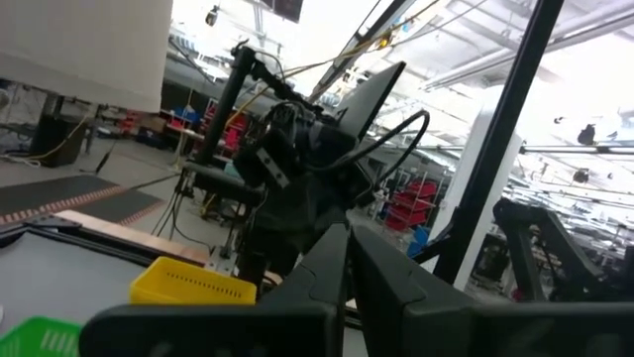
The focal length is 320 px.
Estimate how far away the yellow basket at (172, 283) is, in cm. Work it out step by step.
Real size ≈ 15.5 cm
Edges: (135, 279), (247, 282)
Size in the image = √((247 - 135)² + (282 - 279)²) = 112 px
Depth = focal length · real size / size in the image = 320 · 15.5 / 112 = 44.3 cm
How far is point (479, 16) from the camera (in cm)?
311.7
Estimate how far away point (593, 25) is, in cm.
264.7
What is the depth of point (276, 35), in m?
4.74
